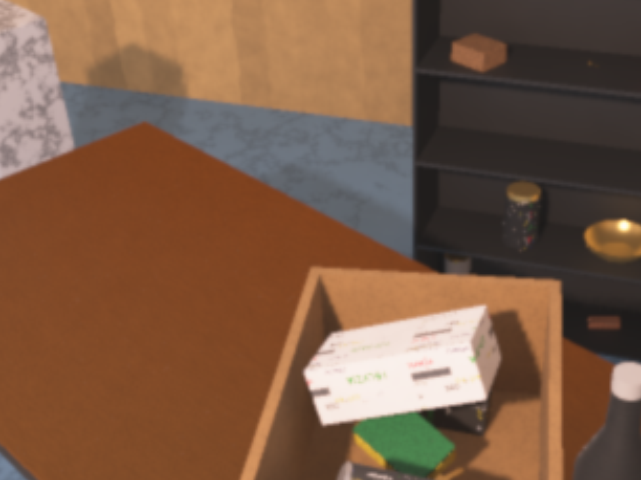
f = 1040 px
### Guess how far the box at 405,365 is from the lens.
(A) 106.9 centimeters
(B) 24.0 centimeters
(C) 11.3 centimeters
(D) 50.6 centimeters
(A)

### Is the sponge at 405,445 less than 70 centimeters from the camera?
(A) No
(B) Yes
(A)

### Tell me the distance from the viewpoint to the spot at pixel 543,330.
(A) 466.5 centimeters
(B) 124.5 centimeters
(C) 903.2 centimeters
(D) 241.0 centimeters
(B)

